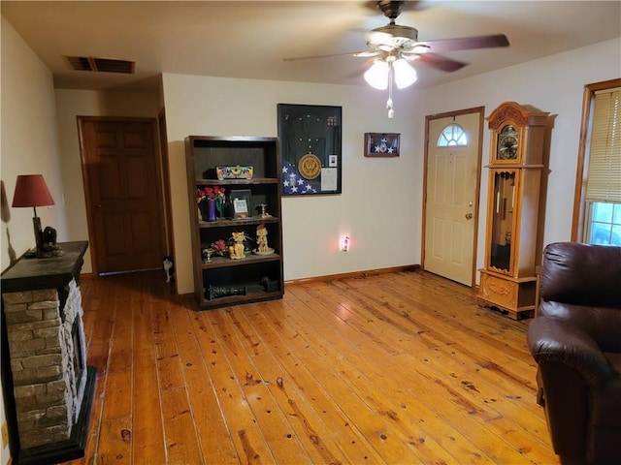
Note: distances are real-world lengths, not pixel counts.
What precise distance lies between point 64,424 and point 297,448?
119 cm

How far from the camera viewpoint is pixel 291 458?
6.66 feet

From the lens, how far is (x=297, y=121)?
465 cm

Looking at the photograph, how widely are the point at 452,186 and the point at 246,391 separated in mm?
3438

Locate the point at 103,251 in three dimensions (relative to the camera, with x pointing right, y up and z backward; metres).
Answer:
(-2.73, -0.25, -5.38)

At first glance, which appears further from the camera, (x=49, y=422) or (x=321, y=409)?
(x=321, y=409)

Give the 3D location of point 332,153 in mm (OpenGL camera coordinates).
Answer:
(261, 946, -4879)

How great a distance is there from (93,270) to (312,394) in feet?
13.0

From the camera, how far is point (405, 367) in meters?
2.91

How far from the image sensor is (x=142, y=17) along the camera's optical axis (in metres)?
2.54

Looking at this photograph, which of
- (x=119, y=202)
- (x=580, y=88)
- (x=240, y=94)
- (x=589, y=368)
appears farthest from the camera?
(x=119, y=202)

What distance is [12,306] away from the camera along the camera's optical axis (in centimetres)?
192

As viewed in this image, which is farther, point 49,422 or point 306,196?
point 306,196

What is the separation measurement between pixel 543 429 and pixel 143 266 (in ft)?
16.3

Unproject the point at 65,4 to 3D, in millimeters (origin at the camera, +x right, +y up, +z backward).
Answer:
(-1393, 1300, -2318)

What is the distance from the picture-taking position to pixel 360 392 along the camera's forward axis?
2.61 metres

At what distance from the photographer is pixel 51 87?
162 inches

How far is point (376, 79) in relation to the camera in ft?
8.43

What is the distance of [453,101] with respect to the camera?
186 inches

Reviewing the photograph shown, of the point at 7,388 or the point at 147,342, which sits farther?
the point at 147,342

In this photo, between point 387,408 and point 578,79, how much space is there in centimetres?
309

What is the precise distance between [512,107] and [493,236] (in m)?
1.22

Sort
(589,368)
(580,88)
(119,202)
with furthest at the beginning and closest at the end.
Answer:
1. (119,202)
2. (580,88)
3. (589,368)
